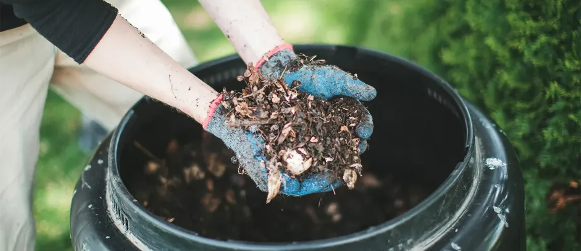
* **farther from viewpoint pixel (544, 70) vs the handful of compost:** Pixel (544, 70)
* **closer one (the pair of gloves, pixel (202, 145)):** The pair of gloves
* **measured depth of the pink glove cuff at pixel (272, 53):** 104 centimeters
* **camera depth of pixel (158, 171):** 113 centimeters
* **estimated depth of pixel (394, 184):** 125 centimeters
